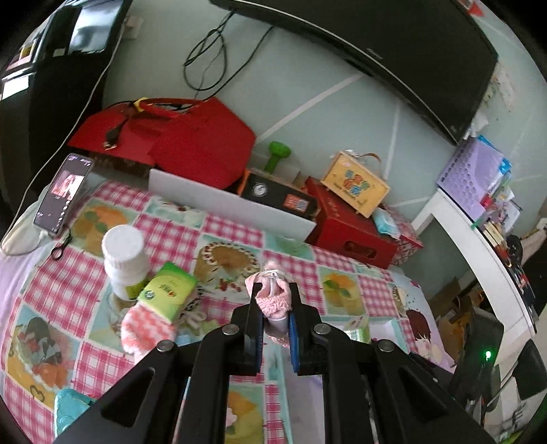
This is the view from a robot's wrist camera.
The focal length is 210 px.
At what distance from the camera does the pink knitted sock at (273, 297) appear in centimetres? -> ~9.2 centimeters
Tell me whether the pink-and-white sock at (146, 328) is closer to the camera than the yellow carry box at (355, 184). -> Yes
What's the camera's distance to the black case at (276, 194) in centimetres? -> ~46.1 centimeters
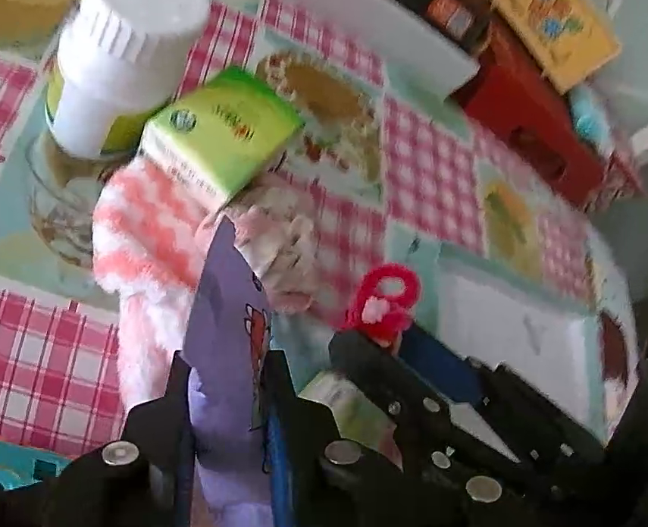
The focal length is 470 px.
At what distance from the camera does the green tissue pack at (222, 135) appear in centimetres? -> ~18.6 centimeters
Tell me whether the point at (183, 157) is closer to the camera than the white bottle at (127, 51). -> No
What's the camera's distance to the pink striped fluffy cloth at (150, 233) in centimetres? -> ~17.2 centimeters
